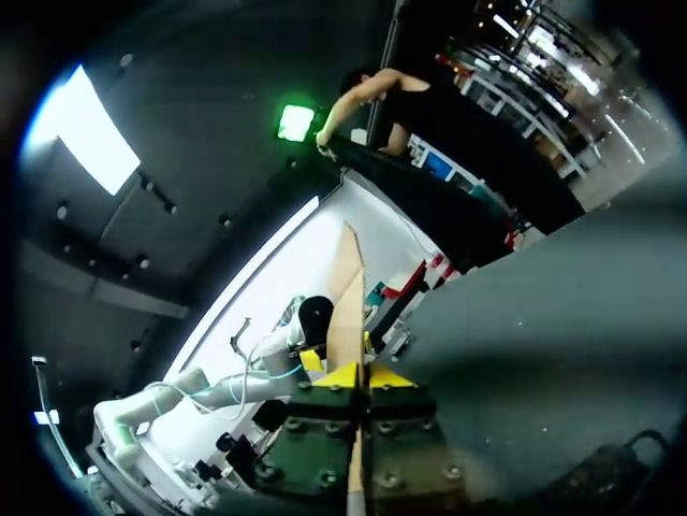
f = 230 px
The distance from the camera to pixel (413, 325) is 69 centimetres.
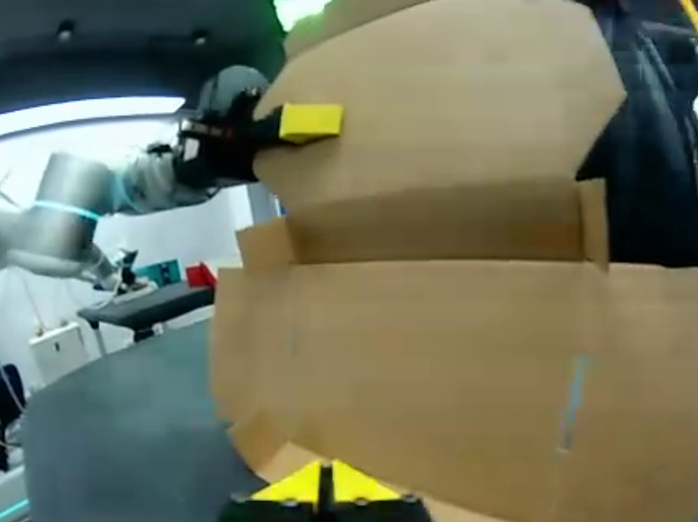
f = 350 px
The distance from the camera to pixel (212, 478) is 20 centimetres.
